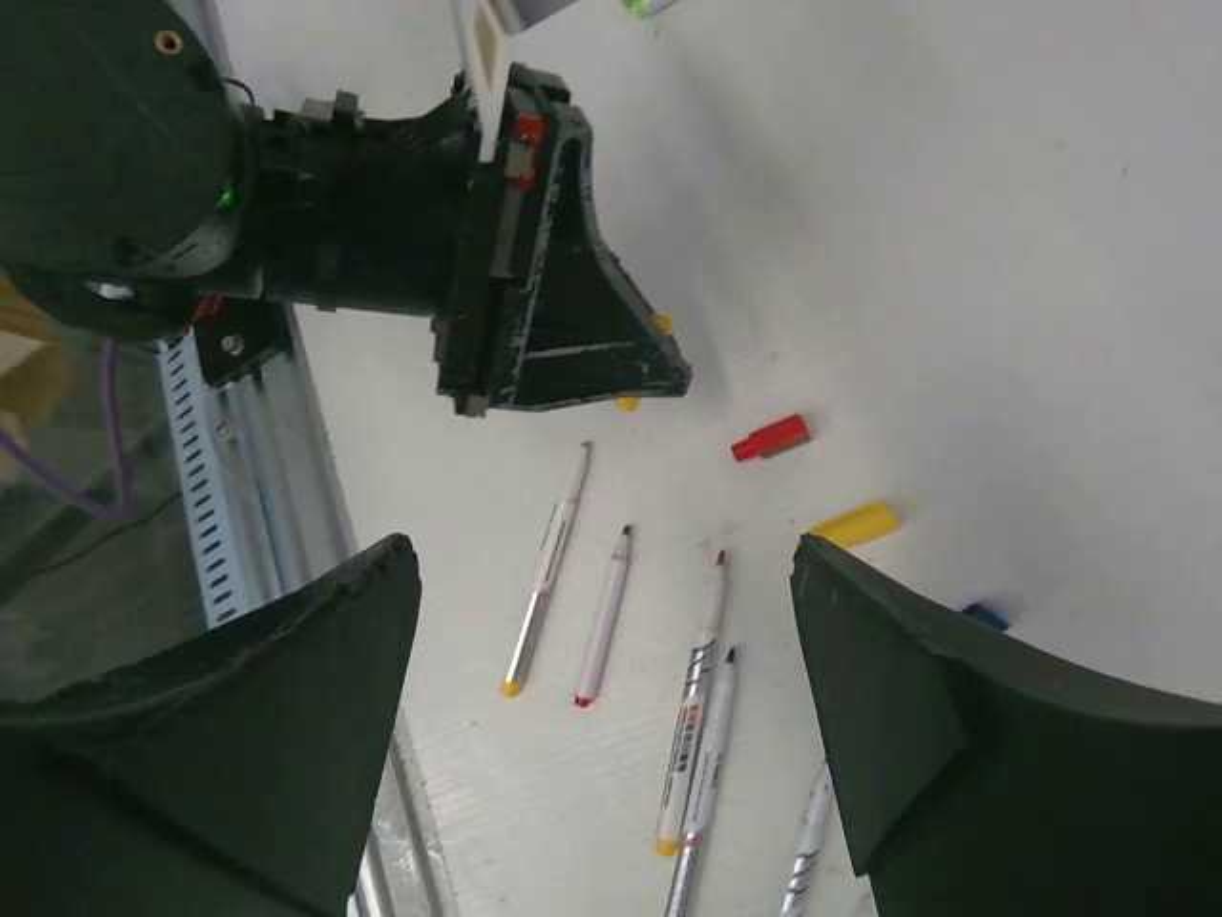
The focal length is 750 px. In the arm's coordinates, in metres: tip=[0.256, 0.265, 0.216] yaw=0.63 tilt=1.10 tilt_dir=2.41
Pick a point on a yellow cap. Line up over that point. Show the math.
Yellow cap: pixel (871, 520)
Spot straight below the gripper: (779, 577)
Error right in the picture ≈ 0.040 m
Error up in the picture ≈ 0.023 m
Picture right, in the arm's axes = (cos(yaw), sin(yaw)) = (cos(0.63), sin(0.63)) = (0.808, 0.589)
Picture up, in the arm's axes = (-sin(yaw), cos(yaw)) = (-0.589, 0.808)
Move = error right * picture right + error up * picture up = 0.040 * (0.808, 0.589) + 0.023 * (-0.589, 0.808) = (0.019, 0.042) m
Target = tip + move = (0.256, 0.265) + (0.019, 0.042) = (0.275, 0.307) m
Distance to move = sqrt(0.019^2 + 0.042^2) = 0.046 m
Lined up already (within 0.02 m)? 0.046 >= 0.02, so no
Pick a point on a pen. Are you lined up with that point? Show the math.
Pen: pixel (613, 587)
Spot straight below the gripper: (779, 577)
Error right in the picture ≈ -0.078 m
Error up in the picture ≈ -0.004 m
Picture right, in the arm's axes = (cos(yaw), sin(yaw)) = (cos(0.63), sin(0.63)) = (0.808, 0.589)
Picture up, in the arm's axes = (-sin(yaw), cos(yaw)) = (-0.589, 0.808)
Move = error right * picture right + error up * picture up = -0.078 * (0.808, 0.589) + (-0.004) * (-0.589, 0.808) = (-0.061, -0.049) m
Target = tip + move = (0.256, 0.265) + (-0.061, -0.049) = (0.195, 0.216) m
Distance to move = sqrt((-0.061)^2 + (-0.049)^2) = 0.078 m
Lined up (within 0.02 m)? 0.078 >= 0.02, so no
